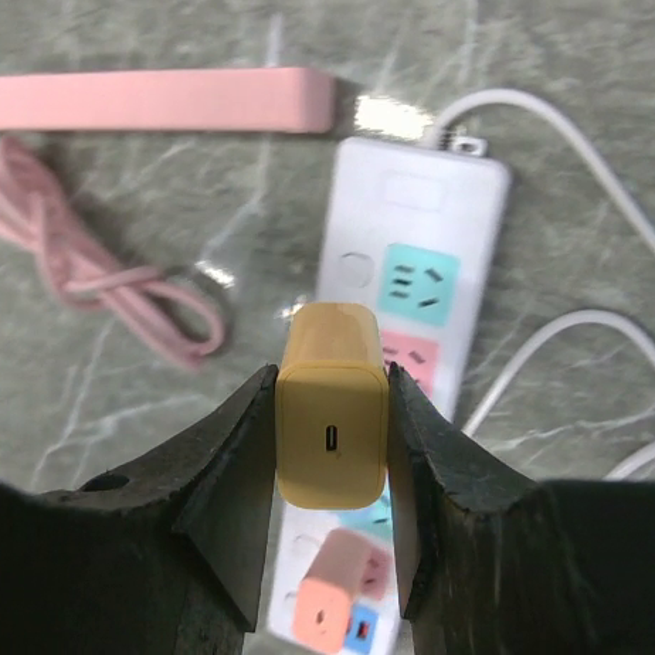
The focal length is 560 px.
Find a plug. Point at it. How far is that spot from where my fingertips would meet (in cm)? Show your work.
Where the fingertips would meet: at (332, 381), depth ≈ 14.9 cm
Plug: at (333, 384), depth ≈ 13.0 cm
Forward = object depth - fingertip depth = 13.0 - 14.9 = -1.9 cm
Right of the fingertips ≈ 0.1 cm
Down from the fingertips ≈ -0.1 cm
Total distance = √(forward² + right² + down²) = √((-1.9)² + 0.1² + (-0.1)²) = 1.9 cm
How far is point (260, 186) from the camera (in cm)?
30.6
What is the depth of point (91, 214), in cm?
34.5
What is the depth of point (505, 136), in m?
0.262
